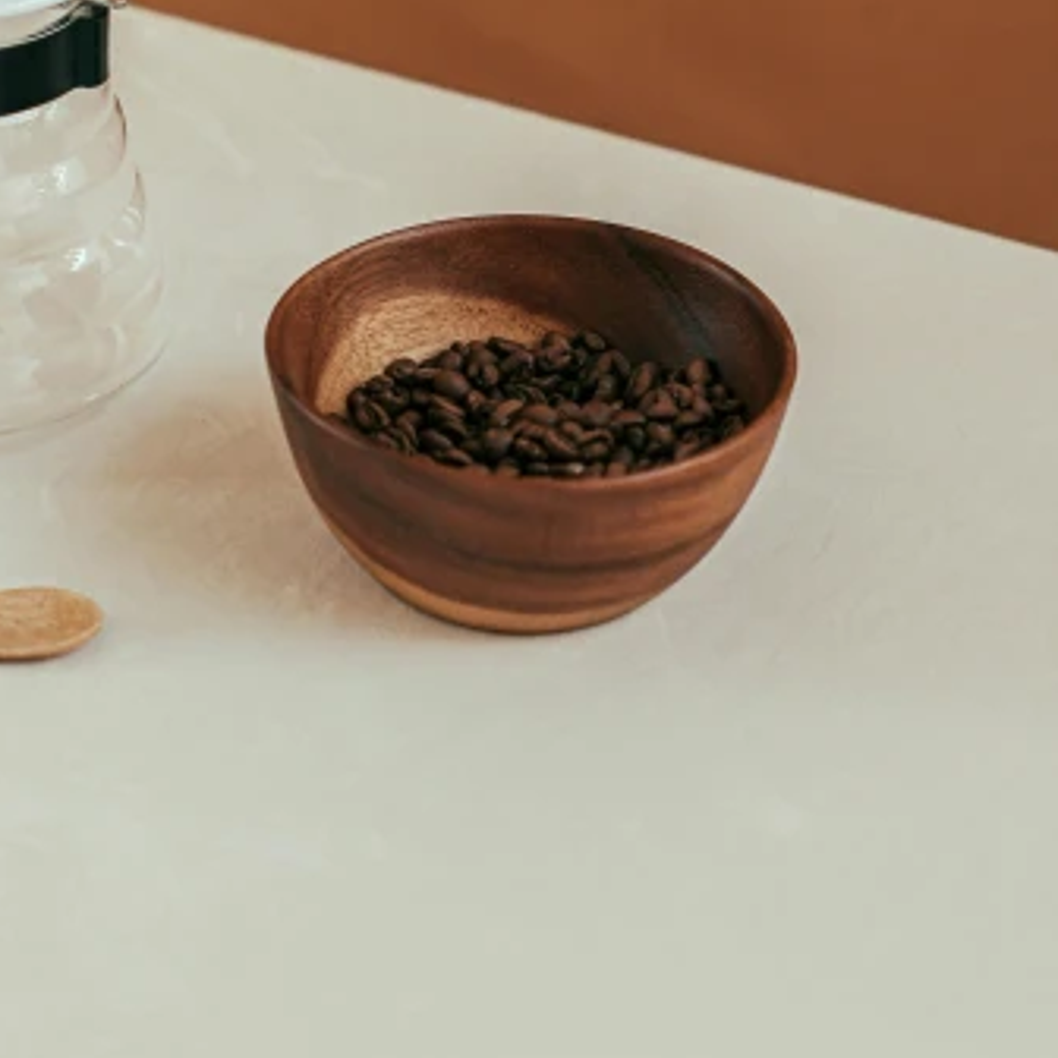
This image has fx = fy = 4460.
depth reading for the wooden bowl: 1.043 meters.
distance from the spot at pixel (596, 256) to the spot at pixel (363, 917): 0.211 meters.
the spot at pixel (596, 256) distance from lens: 1.139 meters.
distance from camera to the roasted coffee bean pile: 1.089 meters.
